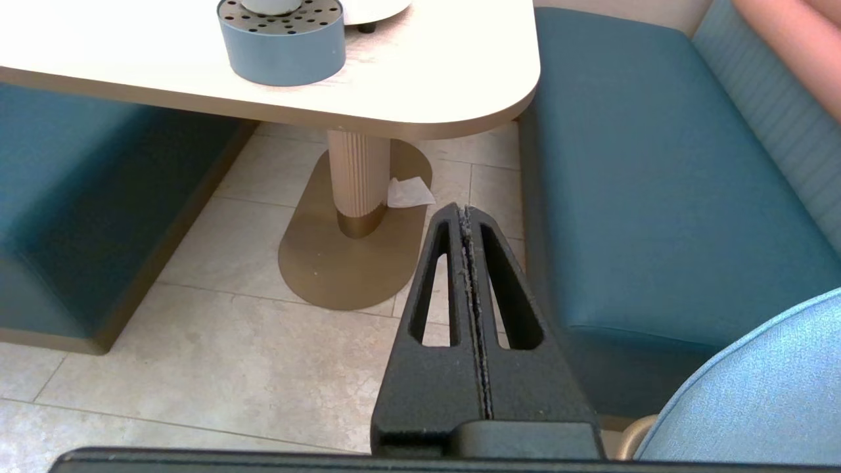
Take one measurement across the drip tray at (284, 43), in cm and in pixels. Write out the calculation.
True span ≈ 11.3 cm
Opposite edges: (225, 43), (345, 43)
Span in pixels = 345 - 225 = 120 px
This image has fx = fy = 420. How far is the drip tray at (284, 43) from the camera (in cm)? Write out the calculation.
Distance = focal length · true span / span in pixels = 420 · 11.3 / 120 = 39.5 cm
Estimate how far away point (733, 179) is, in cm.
84.6
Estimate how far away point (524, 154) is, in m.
1.152
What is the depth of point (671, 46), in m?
1.206
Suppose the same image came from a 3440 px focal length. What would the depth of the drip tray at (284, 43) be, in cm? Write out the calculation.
Distance = focal length · true span / span in pixels = 3440 · 11.3 / 120 = 323.9 cm
